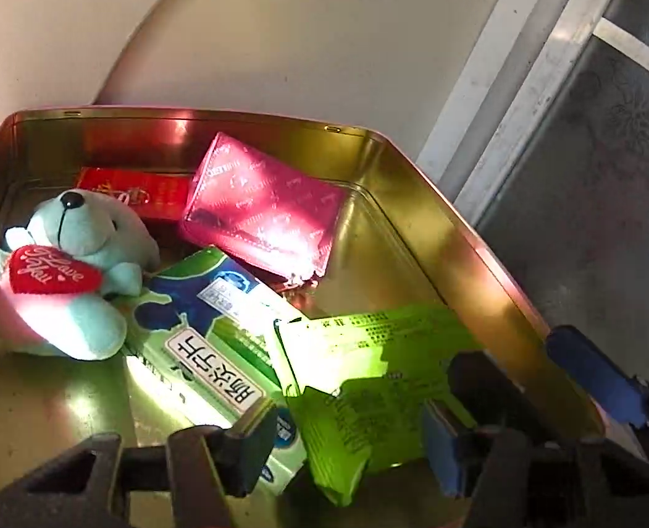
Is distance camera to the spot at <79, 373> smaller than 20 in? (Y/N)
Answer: Y
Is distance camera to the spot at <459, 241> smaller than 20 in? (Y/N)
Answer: Y
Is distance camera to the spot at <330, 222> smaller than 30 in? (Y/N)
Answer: Y
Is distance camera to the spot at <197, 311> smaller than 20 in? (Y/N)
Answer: Y
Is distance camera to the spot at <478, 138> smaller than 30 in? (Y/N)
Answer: Y
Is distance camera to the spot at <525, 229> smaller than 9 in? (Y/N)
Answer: N
